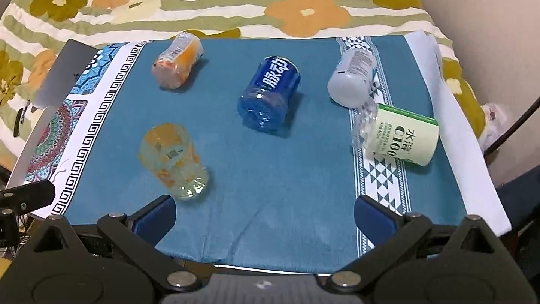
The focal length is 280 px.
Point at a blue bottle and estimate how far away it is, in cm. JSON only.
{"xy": [263, 103], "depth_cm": 34.2}
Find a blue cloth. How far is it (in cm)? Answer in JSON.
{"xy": [276, 206], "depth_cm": 32.0}
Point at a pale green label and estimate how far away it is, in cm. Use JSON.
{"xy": [405, 135], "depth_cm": 29.7}
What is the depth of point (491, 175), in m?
0.692
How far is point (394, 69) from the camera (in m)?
0.442
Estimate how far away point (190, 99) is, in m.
0.429
